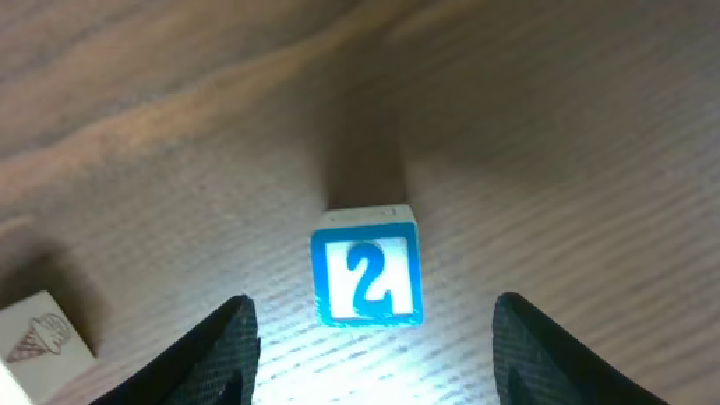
Placing cropped thumbnails of the blue-edged block at column 366, row 254 and the white block at column 9, row 361 side by side in their original left-to-right order, which would be at the right end, the blue-edged block at column 366, row 254 or the white block at column 9, row 361?
Answer: The blue-edged block
Which side of the blue-edged block at column 366, row 254 needs a block so the white block at column 9, row 361 can't slide sideways into it, left or right, from the camera's view?
Answer: Left
